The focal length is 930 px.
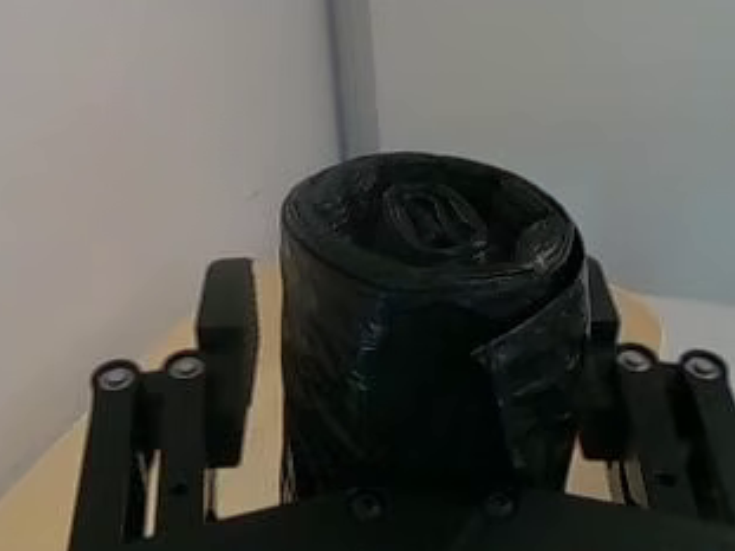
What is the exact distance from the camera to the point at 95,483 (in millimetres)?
146

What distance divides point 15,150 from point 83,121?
0.059 m

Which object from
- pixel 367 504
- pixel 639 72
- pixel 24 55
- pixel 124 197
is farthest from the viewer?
pixel 639 72

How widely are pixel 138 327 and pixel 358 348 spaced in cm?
51.4

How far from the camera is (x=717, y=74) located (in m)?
0.727

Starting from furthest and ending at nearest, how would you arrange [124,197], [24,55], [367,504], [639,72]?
[639,72], [124,197], [24,55], [367,504]

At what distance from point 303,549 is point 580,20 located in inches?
27.25

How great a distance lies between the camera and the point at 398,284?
129mm

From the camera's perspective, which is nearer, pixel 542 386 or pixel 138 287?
pixel 542 386

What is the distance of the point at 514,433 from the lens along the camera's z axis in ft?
0.461

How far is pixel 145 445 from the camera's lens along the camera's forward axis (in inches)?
6.11

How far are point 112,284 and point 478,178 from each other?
479mm

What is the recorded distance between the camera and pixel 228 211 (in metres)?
0.722

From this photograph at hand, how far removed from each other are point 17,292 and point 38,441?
9.3cm

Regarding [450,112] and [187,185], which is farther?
[450,112]

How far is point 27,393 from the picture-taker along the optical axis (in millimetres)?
529

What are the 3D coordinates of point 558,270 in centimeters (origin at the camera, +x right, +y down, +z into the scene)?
(2.8, -0.1, 13.6)

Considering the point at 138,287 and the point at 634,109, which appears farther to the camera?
the point at 634,109

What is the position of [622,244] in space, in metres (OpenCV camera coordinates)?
(0.223, -0.027, 0.809)

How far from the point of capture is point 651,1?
2.369 ft

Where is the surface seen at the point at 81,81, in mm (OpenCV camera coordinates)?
(-164, -111, 531)

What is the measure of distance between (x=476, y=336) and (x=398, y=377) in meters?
0.013

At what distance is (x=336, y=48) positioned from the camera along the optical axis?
2.812 ft
